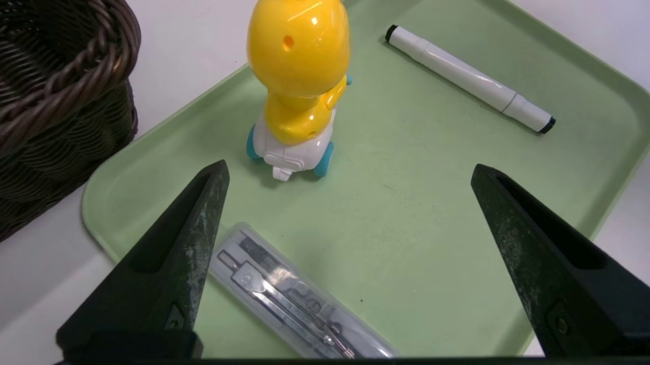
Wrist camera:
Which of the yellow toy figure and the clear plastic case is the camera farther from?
the clear plastic case

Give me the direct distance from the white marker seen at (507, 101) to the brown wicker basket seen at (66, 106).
27.9 centimeters

